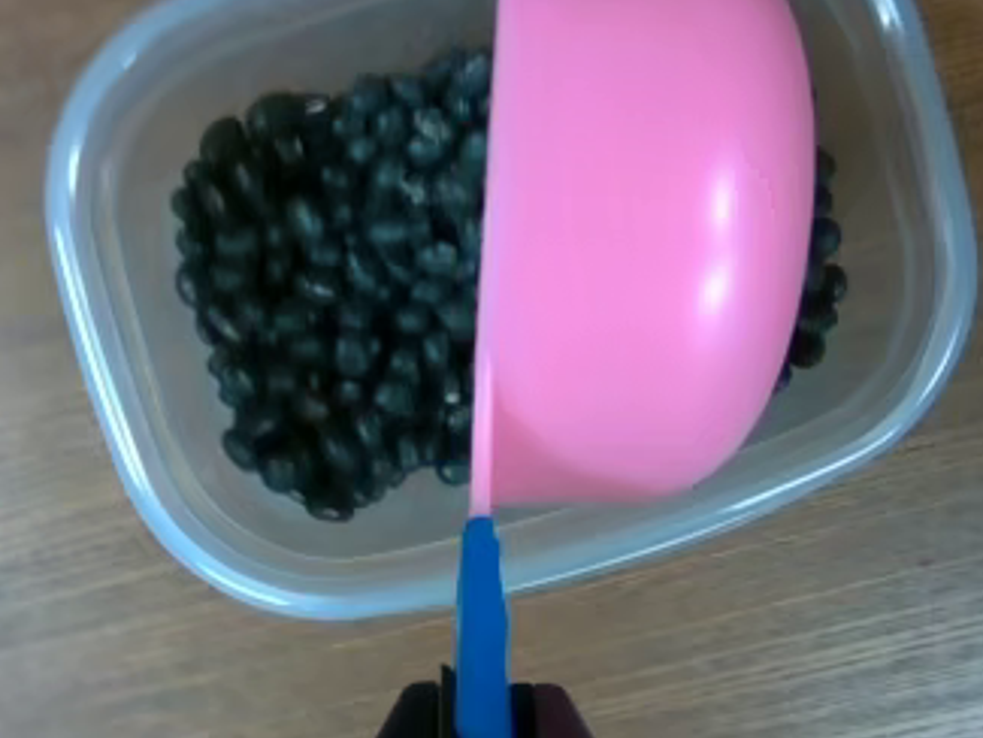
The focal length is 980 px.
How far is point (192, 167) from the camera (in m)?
0.201
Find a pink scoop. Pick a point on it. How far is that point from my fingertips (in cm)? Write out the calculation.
Where the fingertips would meet: pixel (486, 733), depth ≈ 9.5 cm
Pink scoop: pixel (651, 173), depth ≈ 9.4 cm
Ahead = object depth - fingertip depth = 9.4 - 9.5 = -0.1 cm
Right of the fingertips ≈ 1.6 cm
Down from the fingertips ≈ -5.4 cm
Total distance = √(ahead² + right² + down²) = √((-0.1)² + 1.6² + (-5.4)²) = 5.6 cm
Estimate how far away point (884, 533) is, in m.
0.257
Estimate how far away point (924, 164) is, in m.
0.179
